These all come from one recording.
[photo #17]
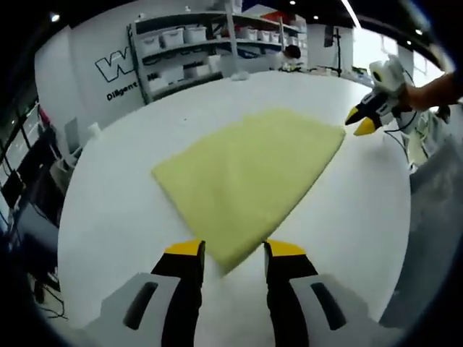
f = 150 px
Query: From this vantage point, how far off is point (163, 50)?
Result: About 130.4 cm.
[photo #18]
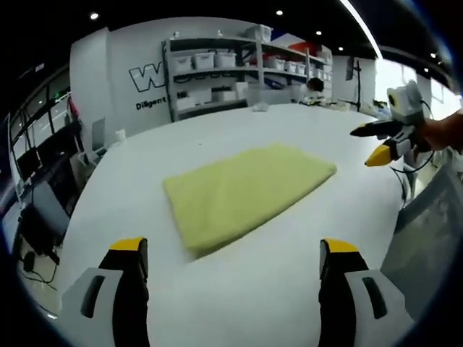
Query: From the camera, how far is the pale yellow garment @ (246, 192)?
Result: About 28.2 cm.
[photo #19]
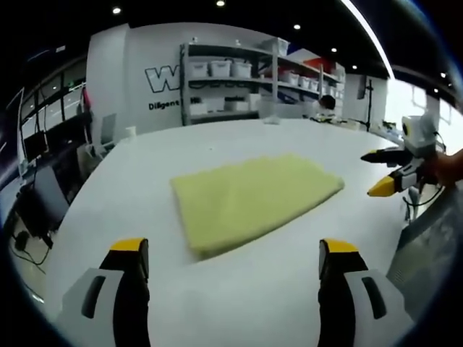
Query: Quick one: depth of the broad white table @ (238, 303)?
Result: About 12.1 cm.
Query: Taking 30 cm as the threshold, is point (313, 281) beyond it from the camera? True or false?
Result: False.
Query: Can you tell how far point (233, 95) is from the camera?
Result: About 271.1 cm.
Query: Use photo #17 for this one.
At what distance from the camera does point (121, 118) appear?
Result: About 70.0 cm.
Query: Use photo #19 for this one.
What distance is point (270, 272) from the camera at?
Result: About 15.7 cm.
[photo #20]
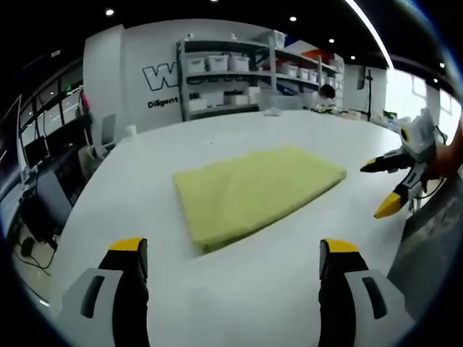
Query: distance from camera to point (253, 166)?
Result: About 36.0 cm.
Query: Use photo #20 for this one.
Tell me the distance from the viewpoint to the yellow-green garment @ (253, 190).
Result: About 27.9 cm.
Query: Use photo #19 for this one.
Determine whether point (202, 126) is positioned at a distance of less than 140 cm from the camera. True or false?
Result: True.
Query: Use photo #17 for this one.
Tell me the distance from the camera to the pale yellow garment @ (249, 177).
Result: About 21.7 cm.
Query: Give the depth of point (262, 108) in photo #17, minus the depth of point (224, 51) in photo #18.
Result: -187.2 cm.
